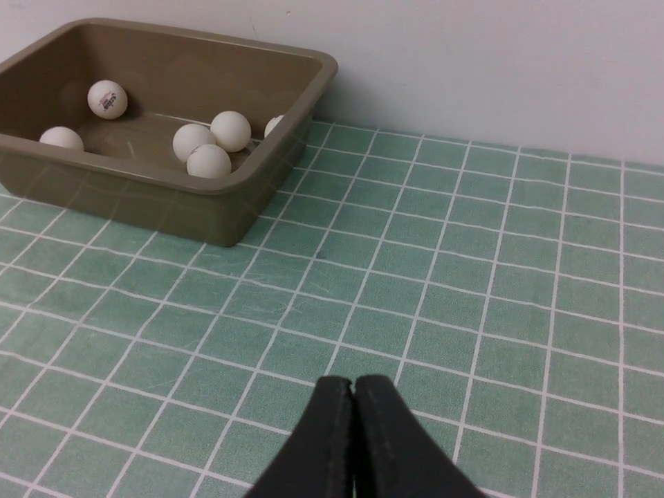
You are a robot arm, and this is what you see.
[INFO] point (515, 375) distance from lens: 43 centimeters
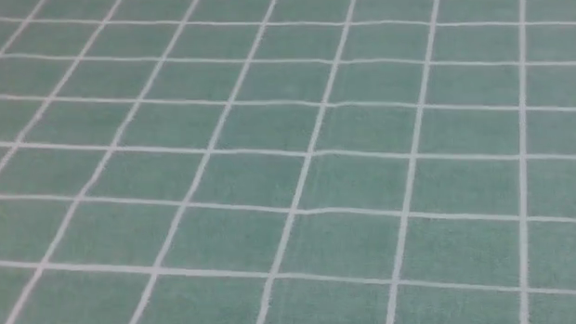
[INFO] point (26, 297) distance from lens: 37 centimeters
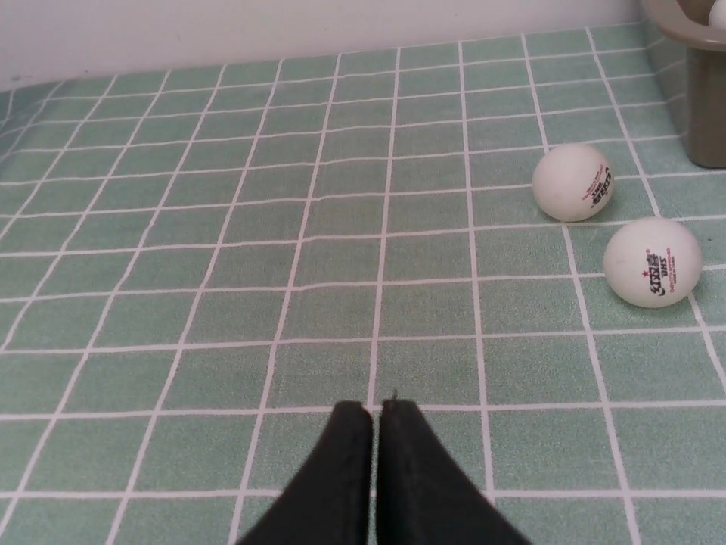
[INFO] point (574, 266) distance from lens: 37 centimeters
